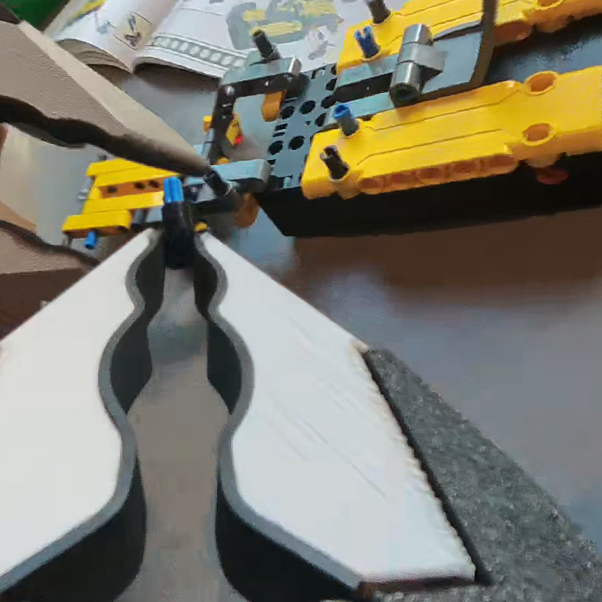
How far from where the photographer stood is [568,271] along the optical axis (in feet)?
0.54

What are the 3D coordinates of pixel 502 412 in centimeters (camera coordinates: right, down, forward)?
(4.6, 2.6, 15.5)

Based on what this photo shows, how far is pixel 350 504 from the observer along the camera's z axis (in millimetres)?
75

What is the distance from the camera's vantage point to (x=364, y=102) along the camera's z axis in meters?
0.18

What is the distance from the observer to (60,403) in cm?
8.1

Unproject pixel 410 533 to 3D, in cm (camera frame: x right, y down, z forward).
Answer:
(1.2, 2.7, 7.3)

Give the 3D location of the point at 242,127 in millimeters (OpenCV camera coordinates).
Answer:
(-29, -77, 263)

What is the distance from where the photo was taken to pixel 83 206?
26.2cm

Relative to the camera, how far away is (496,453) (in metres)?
0.09

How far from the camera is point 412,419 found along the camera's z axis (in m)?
0.09

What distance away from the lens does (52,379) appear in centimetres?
8.5

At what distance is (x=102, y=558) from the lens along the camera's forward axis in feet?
0.22
